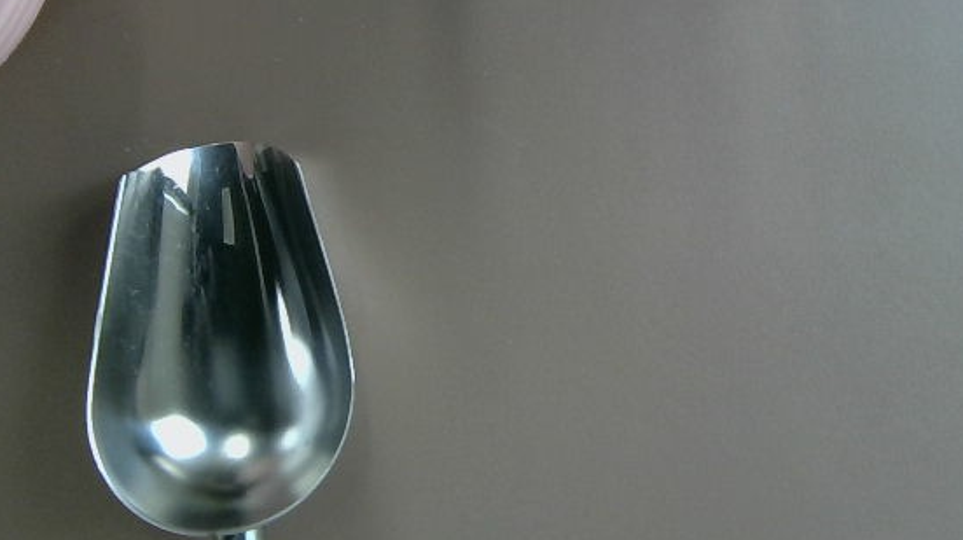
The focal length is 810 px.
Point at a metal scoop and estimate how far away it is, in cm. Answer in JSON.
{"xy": [219, 413], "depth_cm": 30.7}
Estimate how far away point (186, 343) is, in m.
0.31
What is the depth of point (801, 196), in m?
0.34
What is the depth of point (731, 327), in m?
0.34
